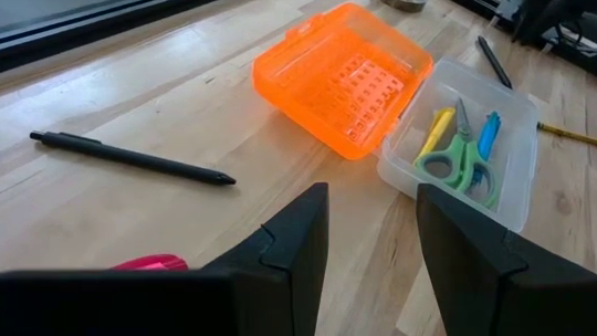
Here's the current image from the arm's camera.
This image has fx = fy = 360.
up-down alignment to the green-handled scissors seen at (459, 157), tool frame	7.6cm down
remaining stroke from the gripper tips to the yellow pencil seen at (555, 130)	34.7cm
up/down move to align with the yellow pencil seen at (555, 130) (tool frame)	9.2cm down
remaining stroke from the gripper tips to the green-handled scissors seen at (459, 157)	21.8cm
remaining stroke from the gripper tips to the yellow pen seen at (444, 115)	28.3cm
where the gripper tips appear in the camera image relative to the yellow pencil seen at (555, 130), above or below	below
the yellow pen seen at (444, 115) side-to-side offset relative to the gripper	9.8cm right
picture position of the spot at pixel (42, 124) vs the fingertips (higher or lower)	higher
